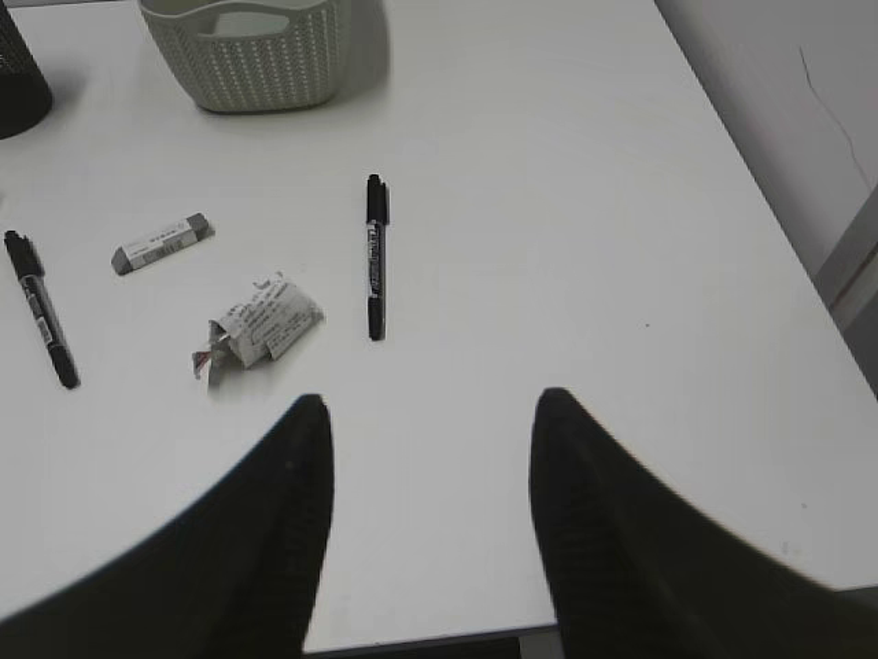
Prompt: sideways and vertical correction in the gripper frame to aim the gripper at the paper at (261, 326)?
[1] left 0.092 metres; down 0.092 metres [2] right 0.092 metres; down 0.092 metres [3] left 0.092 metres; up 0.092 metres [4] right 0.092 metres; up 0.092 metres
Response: [1]

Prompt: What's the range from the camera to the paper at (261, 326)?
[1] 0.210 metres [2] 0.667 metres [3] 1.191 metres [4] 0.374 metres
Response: [4]

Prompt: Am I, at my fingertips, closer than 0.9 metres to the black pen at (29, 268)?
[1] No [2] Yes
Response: [2]

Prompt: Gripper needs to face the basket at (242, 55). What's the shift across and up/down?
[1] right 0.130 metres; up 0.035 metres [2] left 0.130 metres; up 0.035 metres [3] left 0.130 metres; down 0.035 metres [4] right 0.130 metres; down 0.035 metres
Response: [2]

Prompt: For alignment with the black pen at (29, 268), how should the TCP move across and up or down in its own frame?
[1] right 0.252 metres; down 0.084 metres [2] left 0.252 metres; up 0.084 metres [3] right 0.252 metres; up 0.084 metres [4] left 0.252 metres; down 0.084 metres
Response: [4]

